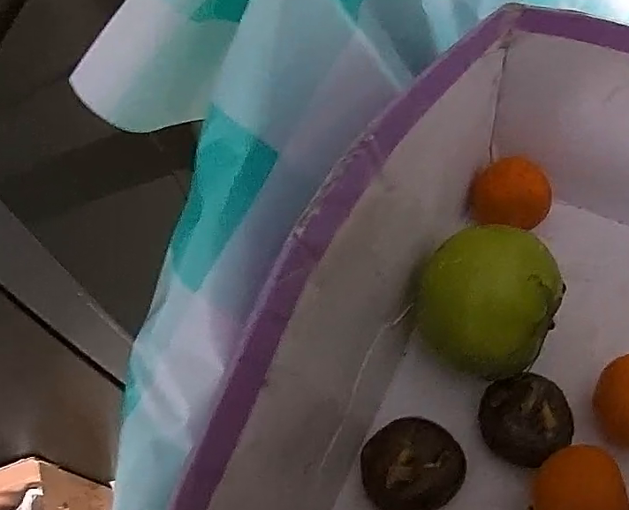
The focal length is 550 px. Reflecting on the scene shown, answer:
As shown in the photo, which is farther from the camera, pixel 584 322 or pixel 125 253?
pixel 125 253

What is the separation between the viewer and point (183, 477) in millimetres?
121

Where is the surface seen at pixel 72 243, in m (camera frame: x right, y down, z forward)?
(-0.220, -0.020, 0.465)

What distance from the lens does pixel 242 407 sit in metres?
0.14

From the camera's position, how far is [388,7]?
202 mm

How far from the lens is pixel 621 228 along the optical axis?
0.26 m

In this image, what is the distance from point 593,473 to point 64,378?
0.59 meters

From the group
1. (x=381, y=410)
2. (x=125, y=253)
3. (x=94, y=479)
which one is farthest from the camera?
(x=94, y=479)

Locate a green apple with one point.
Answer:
(487, 301)

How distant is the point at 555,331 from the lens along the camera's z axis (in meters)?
0.24

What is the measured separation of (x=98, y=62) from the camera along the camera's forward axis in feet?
0.68

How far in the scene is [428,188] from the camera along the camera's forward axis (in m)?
0.21

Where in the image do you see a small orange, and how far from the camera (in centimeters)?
(511, 191), 25.1 centimeters

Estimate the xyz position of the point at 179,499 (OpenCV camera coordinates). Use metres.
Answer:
(-0.034, 0.056, 0.118)

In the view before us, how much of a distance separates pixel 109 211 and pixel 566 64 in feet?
1.58

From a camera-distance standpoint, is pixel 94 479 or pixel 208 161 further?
pixel 94 479

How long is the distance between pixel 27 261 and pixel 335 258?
360 mm

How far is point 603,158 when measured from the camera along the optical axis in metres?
0.24

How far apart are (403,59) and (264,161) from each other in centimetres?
8.4
